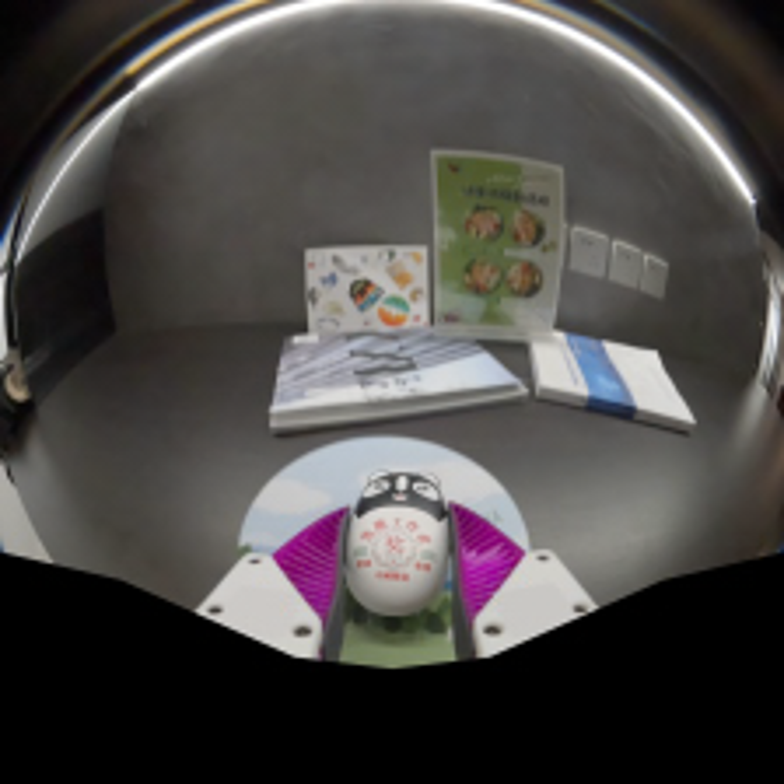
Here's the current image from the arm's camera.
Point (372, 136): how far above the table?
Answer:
It's 367 millimeters up.
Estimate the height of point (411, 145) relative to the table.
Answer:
It's 347 millimeters up.
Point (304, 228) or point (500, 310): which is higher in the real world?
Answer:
It's point (304, 228).
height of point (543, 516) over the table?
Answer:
It's 0 millimeters up.
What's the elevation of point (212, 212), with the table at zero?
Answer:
Its height is 258 millimeters.
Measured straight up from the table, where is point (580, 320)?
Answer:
It's 47 millimeters up.
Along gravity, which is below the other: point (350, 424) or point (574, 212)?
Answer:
Point (350, 424) is lower.
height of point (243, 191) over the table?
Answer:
It's 288 millimeters up.
